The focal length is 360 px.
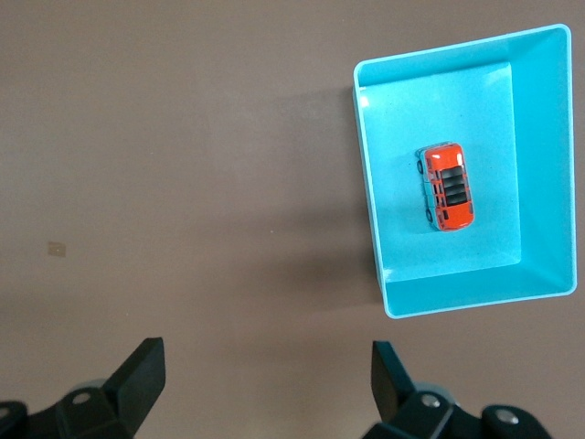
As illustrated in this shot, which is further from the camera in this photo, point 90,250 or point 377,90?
point 90,250

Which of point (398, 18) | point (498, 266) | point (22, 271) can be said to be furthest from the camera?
point (22, 271)

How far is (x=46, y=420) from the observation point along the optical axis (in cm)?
10.3

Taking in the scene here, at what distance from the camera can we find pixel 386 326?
22.28 inches

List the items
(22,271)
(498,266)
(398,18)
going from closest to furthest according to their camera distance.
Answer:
(398,18), (498,266), (22,271)

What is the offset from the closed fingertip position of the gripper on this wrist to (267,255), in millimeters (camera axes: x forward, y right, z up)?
(389, -32, 6)

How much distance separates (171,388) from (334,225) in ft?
1.299

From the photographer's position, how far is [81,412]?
100 millimetres

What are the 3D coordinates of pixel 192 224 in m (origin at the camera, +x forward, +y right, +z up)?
(0.550, -0.159, -0.006)

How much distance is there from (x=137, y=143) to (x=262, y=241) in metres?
0.241

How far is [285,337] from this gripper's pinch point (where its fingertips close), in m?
0.433

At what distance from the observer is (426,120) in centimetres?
50.8

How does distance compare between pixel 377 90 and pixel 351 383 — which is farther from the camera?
pixel 351 383

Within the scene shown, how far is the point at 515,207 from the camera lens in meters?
0.524

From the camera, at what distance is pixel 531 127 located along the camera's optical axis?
0.467 meters

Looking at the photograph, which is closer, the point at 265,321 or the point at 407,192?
the point at 407,192

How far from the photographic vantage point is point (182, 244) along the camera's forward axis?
21.90 inches

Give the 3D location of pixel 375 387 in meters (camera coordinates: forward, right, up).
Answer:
(0.141, 0.032, -0.067)

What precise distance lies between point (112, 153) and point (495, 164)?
0.572 metres

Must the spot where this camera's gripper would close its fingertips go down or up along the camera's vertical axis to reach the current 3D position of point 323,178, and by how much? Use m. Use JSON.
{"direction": "up", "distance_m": 0.123}

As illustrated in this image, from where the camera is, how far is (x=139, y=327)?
586 millimetres

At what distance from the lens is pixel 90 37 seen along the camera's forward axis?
1.660ft

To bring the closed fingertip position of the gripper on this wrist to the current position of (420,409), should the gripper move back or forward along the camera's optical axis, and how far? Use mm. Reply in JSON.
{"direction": "back", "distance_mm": 63}

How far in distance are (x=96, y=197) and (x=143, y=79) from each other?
19.5cm

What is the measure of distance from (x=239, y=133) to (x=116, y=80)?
19.7cm

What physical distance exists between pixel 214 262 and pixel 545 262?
479mm

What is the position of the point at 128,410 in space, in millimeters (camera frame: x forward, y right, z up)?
(118, -56, -64)
